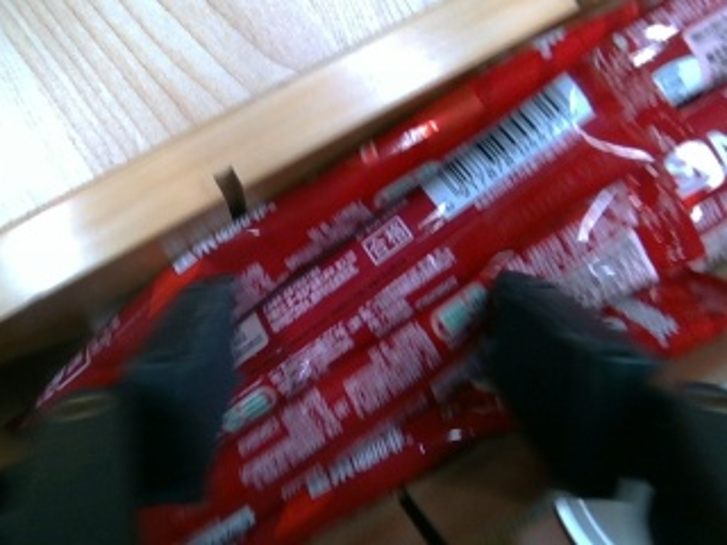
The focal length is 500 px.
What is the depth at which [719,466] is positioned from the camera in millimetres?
52

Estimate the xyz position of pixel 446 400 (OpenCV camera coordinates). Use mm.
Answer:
(16, 26, 100)

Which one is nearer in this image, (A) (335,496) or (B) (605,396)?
(B) (605,396)

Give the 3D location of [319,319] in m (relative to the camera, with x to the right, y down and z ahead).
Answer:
(-0.009, 0.009, 0.093)

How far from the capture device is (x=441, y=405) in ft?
0.33

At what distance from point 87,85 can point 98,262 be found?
0.326ft

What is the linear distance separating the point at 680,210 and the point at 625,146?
0.058 ft

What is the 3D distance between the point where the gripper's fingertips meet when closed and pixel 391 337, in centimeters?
1.9

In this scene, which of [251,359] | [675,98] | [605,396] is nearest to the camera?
[605,396]

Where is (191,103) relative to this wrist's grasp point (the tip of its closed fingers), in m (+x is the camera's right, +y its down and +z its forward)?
(-0.052, -0.058, 0.034)

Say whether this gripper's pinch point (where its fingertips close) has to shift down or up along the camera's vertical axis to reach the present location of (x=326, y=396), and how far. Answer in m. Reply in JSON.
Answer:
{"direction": "down", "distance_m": 0.017}

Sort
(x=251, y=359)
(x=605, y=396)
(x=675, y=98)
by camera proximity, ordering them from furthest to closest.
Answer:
(x=675, y=98)
(x=251, y=359)
(x=605, y=396)

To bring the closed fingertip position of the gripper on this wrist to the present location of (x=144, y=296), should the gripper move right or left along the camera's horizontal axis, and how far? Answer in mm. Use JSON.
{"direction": "left", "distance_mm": 37}

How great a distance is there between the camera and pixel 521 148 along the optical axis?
96 millimetres

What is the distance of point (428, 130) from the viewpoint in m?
0.09

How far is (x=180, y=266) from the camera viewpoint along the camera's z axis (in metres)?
0.08

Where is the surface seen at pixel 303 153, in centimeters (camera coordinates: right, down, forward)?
(-1.0, -1.9, 7.8)

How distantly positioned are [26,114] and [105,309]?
88 millimetres

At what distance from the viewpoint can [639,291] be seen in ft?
0.34

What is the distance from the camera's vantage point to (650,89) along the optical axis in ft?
0.35

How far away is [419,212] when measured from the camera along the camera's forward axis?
0.09 metres

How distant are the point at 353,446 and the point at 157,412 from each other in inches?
1.83

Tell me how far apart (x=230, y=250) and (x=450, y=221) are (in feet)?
0.14

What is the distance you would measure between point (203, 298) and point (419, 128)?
0.150 ft

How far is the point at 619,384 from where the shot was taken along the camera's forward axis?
63 millimetres

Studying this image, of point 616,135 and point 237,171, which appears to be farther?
point 616,135
